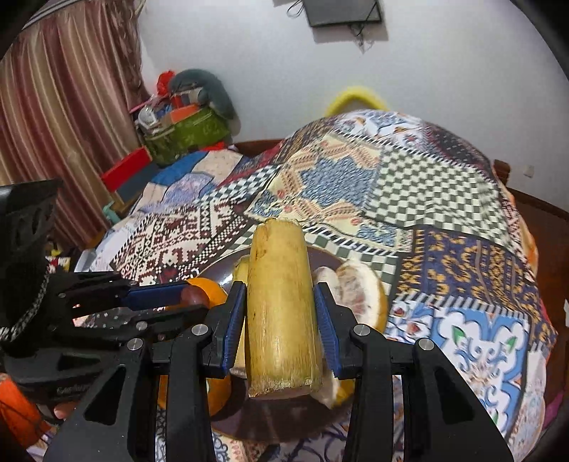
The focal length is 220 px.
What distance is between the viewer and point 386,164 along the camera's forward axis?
348 mm

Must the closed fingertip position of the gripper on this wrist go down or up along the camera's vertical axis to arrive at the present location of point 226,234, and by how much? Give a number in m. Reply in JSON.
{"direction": "up", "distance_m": 0.039}

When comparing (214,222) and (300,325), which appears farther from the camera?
(214,222)

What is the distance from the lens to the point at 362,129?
39.5 cm

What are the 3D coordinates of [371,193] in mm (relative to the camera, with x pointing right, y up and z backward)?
(146, 67, -318)

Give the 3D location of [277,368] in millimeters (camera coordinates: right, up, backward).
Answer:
(0, -56, -81)

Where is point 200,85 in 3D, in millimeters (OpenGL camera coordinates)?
(-545, 1056, -1214)

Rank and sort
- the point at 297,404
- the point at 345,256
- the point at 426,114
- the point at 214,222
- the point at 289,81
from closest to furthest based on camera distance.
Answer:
the point at 297,404 → the point at 345,256 → the point at 214,222 → the point at 426,114 → the point at 289,81

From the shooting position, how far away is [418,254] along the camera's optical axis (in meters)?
0.210

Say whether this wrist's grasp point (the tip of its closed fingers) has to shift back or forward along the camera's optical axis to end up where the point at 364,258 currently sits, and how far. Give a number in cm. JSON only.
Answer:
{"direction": "forward", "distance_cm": 10.9}

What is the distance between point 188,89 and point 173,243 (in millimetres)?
1517

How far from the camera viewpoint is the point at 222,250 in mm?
281

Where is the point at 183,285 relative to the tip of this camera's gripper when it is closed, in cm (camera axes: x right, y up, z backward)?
(-7.3, -0.1, -2.4)

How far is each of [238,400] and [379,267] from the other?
19.1 cm

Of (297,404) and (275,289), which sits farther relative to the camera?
(297,404)

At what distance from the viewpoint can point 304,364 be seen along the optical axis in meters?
0.083

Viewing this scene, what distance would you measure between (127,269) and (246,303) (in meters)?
0.267

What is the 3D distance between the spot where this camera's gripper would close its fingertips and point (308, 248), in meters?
0.102

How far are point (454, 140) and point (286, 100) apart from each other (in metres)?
1.165

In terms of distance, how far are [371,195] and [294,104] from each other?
1216 mm

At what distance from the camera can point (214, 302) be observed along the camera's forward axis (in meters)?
0.170

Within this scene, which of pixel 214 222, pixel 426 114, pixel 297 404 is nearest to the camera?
pixel 297 404

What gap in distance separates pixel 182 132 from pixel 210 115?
0.275 m

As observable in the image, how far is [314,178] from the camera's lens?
366 mm

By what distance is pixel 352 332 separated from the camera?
75mm

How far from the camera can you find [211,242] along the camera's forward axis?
0.957ft

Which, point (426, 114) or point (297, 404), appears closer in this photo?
point (297, 404)
